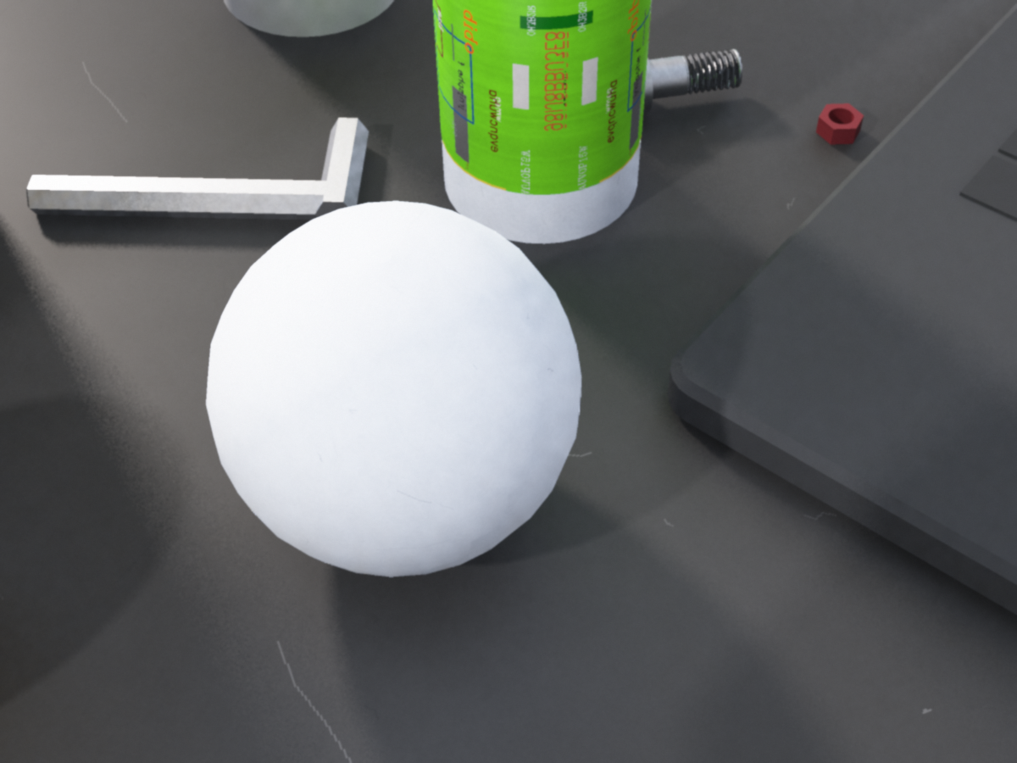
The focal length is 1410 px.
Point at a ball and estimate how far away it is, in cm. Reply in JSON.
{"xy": [393, 388], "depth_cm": 22.0}
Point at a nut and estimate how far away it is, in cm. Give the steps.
Position in the image: (839, 124)
Edges: (821, 113), (857, 134)
Size in the image = √((857 − 821)² + (134 − 113)²) = 42 px
Physical size ≈ 1.0 cm
Depth = focal length × physical size ÷ size in the image = 1410 × 1.0 ÷ 42 = 33.6 cm
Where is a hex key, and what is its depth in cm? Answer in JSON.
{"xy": [213, 191], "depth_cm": 32.6}
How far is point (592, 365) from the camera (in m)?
0.301
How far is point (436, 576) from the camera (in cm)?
26.7
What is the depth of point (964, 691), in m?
0.250
